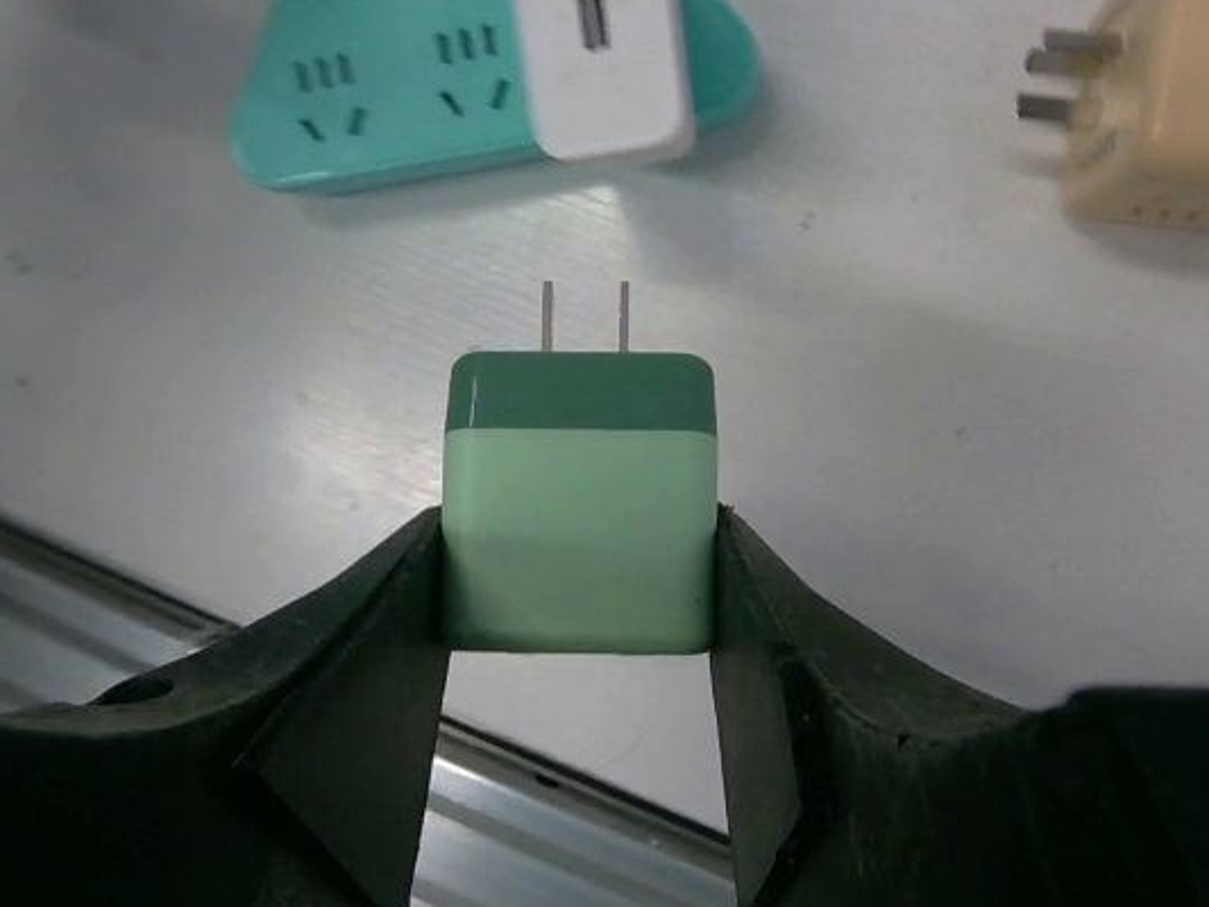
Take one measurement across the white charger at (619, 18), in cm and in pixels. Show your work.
Physical size ≈ 3.2 cm
Edge pixels: (520, 34), (679, 10)
Size in pixels = sqrt((679 - 520)^2 + (34 - 10)^2) = 161 px
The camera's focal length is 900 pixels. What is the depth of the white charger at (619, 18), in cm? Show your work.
Depth = focal length * physical size / size in pixels = 900 * 3.2 / 161 = 17.9 cm
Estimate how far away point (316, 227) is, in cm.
28.1
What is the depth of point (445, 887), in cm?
27.9
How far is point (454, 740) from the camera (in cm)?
28.0
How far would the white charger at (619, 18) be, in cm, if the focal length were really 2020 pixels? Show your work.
Depth = focal length * physical size / size in pixels = 2020 * 3.2 / 161 = 40.1 cm
